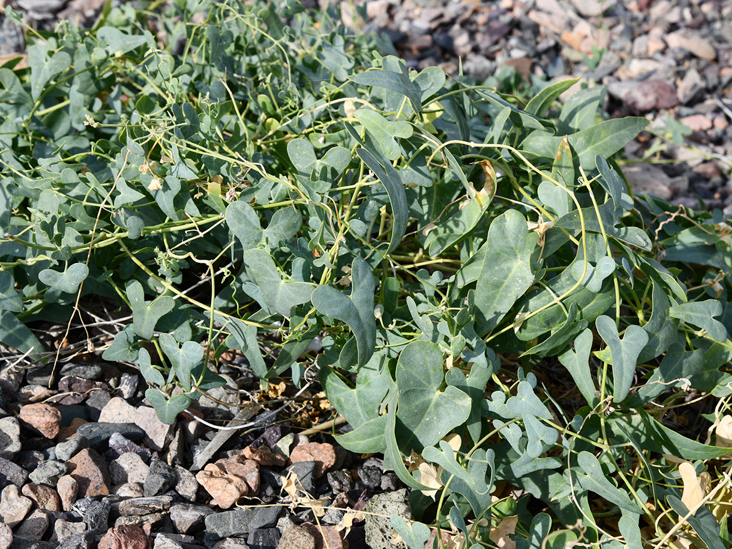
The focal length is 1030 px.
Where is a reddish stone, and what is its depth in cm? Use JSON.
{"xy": [222, 485], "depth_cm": 53.4}
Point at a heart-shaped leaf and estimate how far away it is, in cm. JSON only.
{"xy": [427, 397], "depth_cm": 50.3}
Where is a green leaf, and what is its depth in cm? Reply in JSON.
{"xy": [658, 437], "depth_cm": 52.7}
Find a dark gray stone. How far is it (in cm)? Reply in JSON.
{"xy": [242, 520], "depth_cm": 52.2}
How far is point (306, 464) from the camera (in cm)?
55.0
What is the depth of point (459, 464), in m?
0.496
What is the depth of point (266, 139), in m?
0.620
